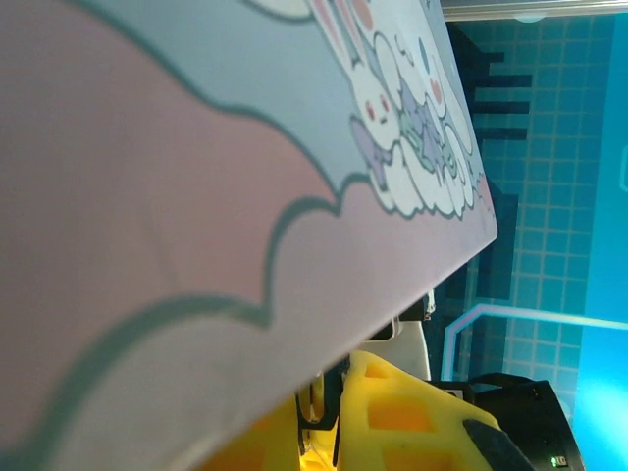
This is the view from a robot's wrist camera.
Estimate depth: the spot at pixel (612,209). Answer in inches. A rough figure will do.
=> 23 inches
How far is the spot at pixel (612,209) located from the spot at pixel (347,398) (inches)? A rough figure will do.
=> 27 inches
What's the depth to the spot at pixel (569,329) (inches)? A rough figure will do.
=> 24 inches
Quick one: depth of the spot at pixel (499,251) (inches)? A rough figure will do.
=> 25 inches
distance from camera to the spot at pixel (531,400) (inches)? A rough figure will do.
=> 10 inches
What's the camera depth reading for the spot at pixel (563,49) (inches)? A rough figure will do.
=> 24 inches
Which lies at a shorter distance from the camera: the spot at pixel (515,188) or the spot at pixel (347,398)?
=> the spot at pixel (347,398)
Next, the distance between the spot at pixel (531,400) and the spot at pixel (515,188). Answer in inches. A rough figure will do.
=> 18 inches
